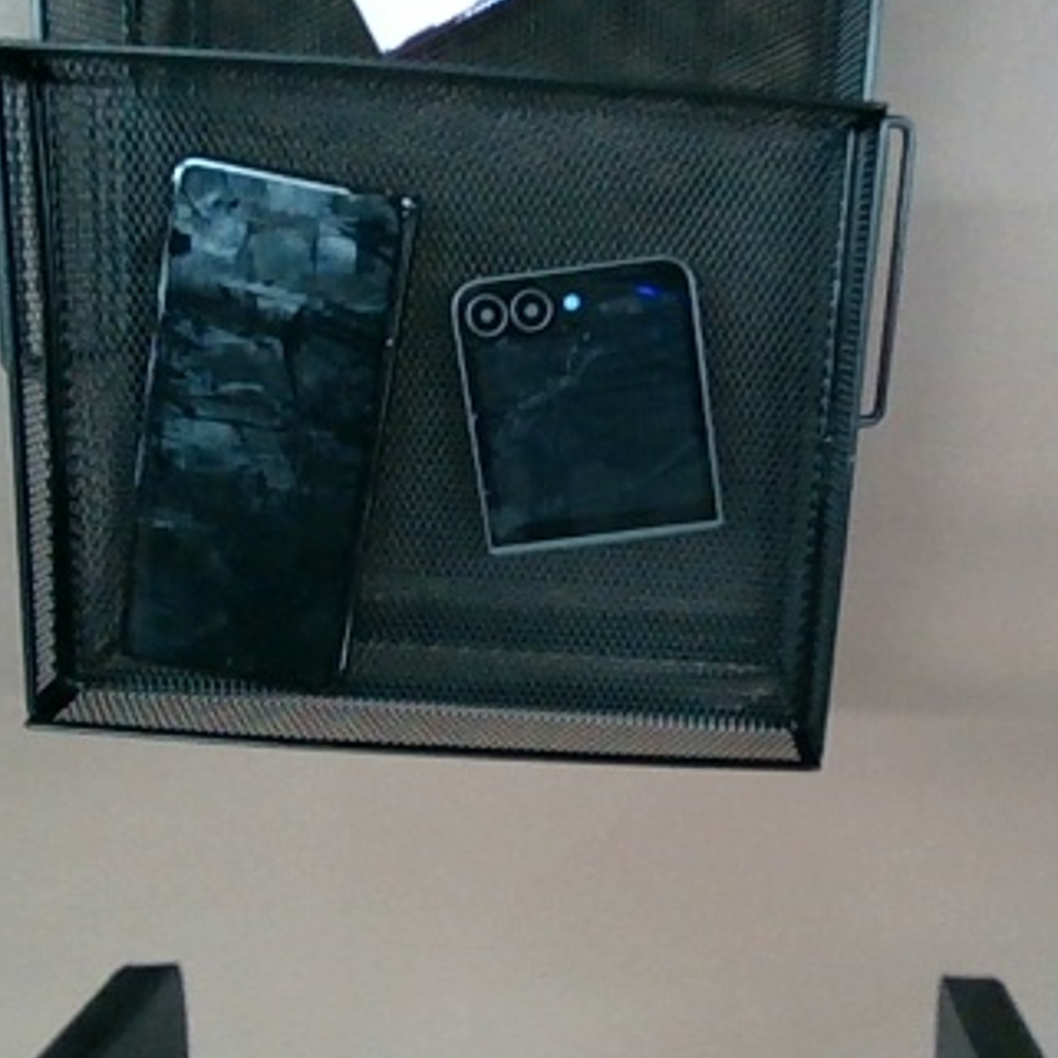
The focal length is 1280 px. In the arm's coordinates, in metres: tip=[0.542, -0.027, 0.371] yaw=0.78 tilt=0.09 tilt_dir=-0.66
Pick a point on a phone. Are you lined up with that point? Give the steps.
Phone: pixel (288, 271)
Spot straight below the gripper: (611, 498)
Gap right in the picture ≈ -0.093 m
Gap up in the picture ≈ 0.094 m
Picture right, in the arm's axes = (cos(yaw), sin(yaw)) = (cos(0.78), sin(0.78)) = (0.711, 0.703)
Picture up, in the arm's axes = (-sin(yaw), cos(yaw)) = (-0.703, 0.711)
Move = gap right * picture right + gap up * picture up = -0.093 * (0.711, 0.703) + 0.094 * (-0.703, 0.711) = (-0.132, 0.001) m
Target = tip + move = (0.542, -0.027) + (-0.132, 0.001) = (0.410, -0.026) m
Distance to move = sqrt((-0.132)^2 + 0.001^2) = 0.132 m
Lined up (within 0.02 m)? 0.132 >= 0.02, so no
